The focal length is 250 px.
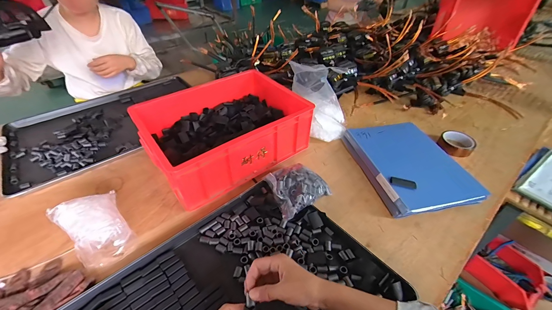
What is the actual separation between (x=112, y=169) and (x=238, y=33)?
2095 mm

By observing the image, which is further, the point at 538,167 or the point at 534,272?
the point at 534,272

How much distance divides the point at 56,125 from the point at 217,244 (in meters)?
0.726

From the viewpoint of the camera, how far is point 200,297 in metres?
0.437

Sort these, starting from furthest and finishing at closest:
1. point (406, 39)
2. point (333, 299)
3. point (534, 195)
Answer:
point (406, 39), point (534, 195), point (333, 299)

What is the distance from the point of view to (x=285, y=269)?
39.3cm

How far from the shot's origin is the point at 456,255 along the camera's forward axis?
51.2 centimetres

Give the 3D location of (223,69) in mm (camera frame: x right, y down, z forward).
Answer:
(-193, -315, 920)

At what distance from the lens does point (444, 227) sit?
0.559 metres

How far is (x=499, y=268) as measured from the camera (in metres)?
0.973

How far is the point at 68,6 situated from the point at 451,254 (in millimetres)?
1360

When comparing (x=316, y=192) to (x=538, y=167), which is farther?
(x=538, y=167)

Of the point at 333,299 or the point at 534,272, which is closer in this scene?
the point at 333,299

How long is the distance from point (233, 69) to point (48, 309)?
31.49 inches

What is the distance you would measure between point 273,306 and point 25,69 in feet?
3.953

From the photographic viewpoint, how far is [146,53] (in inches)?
46.44

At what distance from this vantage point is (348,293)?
37.3 centimetres

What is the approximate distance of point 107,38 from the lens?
1.035 metres

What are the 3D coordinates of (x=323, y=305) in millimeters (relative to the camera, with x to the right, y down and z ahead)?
(71, 225, 375)

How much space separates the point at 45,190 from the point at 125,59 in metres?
0.645

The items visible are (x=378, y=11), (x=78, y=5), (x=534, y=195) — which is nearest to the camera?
(x=534, y=195)

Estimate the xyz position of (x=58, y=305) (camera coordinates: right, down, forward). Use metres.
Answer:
(-0.365, 0.253, 0.420)

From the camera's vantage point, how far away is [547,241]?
3.117ft
